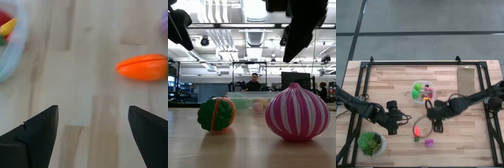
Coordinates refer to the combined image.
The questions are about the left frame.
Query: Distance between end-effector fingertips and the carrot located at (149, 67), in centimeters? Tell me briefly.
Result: The Euclidean distance from the gripper fingertips to the carrot located at (149, 67) is 13.7 cm.
